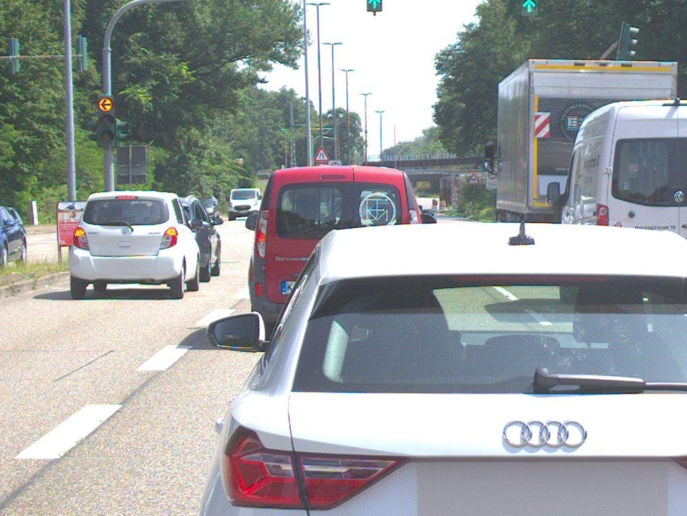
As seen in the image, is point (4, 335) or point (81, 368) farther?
point (4, 335)

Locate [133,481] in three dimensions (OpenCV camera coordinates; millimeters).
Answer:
(-1105, 1167, 11103)

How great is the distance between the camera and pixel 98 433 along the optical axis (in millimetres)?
13235

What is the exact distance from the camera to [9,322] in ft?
79.8

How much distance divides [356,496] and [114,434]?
27.5 feet

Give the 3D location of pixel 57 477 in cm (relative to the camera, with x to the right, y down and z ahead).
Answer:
(-152, 115, 1122)

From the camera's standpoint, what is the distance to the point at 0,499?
34.0 feet

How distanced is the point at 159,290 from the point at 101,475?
2043 centimetres

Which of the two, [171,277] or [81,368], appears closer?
[81,368]

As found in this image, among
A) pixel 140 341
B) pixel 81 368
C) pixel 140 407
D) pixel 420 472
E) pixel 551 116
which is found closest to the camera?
pixel 420 472

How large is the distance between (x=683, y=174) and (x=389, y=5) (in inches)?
780

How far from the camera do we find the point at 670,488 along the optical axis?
490cm

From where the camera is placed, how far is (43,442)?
12.7 m

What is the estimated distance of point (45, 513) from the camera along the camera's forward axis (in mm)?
9920

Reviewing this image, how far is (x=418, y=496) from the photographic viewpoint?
16.1 feet

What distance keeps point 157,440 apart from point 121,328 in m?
10.2

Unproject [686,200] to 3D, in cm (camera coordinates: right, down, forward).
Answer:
(403, -67, 2446)

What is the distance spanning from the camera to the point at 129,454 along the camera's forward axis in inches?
477

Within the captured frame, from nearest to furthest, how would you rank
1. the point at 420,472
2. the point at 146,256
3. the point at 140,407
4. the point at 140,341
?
the point at 420,472, the point at 140,407, the point at 140,341, the point at 146,256

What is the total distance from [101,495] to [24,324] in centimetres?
1344

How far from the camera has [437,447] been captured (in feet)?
16.0

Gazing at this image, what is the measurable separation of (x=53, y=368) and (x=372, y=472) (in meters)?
13.5

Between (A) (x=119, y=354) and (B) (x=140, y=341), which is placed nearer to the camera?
(A) (x=119, y=354)
